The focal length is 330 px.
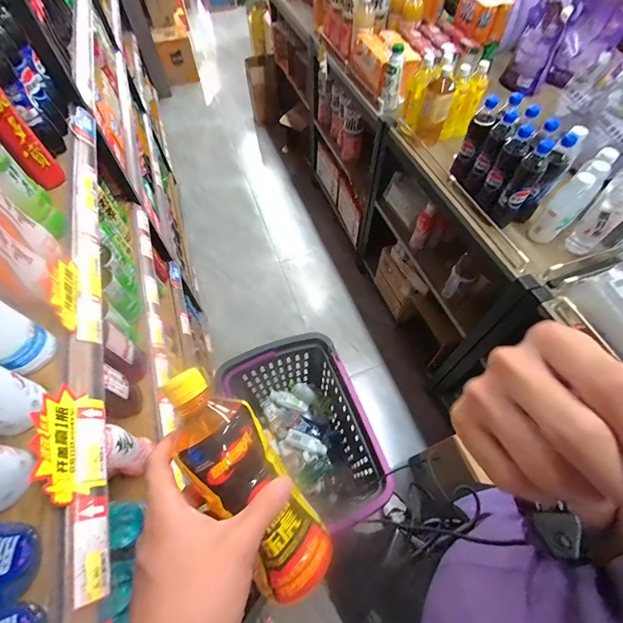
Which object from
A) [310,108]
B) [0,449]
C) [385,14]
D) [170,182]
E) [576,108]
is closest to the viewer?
[0,449]

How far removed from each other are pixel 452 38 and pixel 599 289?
1202 mm

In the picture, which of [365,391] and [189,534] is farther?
[365,391]

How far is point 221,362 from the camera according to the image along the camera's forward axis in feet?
4.988

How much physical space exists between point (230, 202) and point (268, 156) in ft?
2.184

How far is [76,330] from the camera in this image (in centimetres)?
48.6

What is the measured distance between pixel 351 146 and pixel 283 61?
100.0 cm

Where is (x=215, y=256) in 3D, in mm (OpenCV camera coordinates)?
(-573, -327, 1960)

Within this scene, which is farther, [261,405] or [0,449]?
[261,405]

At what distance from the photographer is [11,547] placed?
12.21 inches

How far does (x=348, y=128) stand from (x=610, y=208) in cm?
114.3

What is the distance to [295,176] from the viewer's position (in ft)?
7.248

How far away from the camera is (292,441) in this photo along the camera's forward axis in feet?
4.315

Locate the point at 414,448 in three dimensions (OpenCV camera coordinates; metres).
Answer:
(0.474, 0.630, 1.512)

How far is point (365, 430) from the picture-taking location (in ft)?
3.368

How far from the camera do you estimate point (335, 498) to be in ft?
4.027

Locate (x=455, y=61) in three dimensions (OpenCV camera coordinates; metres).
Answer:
(0.552, -0.958, 1.259)

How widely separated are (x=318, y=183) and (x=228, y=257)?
2.628ft

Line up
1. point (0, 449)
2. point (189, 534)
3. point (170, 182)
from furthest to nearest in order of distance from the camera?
point (170, 182) → point (0, 449) → point (189, 534)

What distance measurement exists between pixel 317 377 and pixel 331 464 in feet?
1.103

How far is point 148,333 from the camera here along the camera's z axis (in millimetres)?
793

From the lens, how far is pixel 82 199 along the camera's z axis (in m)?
0.633

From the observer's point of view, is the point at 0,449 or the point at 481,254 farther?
the point at 481,254
